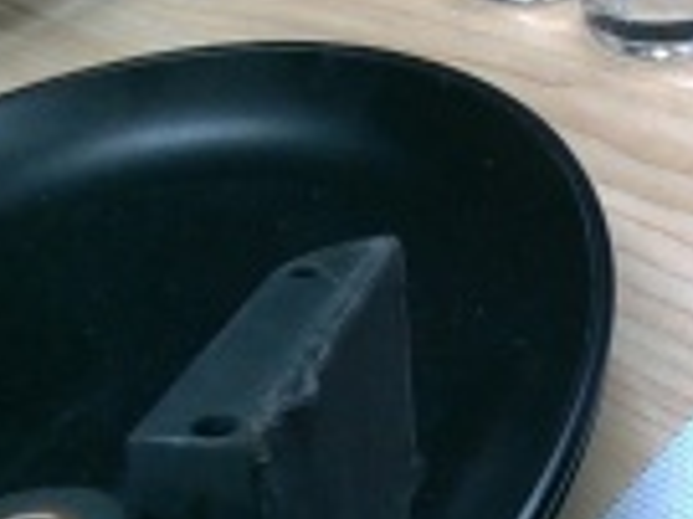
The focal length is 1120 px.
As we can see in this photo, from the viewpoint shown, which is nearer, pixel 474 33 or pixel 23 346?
pixel 23 346

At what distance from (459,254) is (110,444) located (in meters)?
0.071

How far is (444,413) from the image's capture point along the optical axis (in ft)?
0.616

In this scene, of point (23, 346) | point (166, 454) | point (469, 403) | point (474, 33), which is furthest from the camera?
point (474, 33)

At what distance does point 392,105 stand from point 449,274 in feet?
0.168

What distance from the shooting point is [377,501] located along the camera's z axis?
3.69 inches

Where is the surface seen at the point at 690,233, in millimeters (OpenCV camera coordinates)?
(74, -6, 233)

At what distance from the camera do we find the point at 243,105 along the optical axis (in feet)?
0.905

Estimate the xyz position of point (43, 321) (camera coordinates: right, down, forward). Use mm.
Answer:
(-59, 13, 249)

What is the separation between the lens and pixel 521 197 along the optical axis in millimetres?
208

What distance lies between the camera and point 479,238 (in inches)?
8.48

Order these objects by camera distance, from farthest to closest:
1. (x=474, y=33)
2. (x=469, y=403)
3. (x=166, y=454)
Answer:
(x=474, y=33)
(x=469, y=403)
(x=166, y=454)

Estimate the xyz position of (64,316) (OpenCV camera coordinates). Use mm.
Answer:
(-55, 12, 248)

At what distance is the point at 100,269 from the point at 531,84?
120 mm

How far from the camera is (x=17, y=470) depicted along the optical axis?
0.217m

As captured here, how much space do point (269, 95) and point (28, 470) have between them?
10.2 centimetres

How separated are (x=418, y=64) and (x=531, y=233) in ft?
0.209

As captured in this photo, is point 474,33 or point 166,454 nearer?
point 166,454

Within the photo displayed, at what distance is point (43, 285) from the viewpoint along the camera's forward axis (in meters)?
0.259

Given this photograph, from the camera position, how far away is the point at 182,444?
0.245 ft

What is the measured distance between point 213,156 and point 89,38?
0.489 feet

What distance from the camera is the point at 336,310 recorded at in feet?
0.298
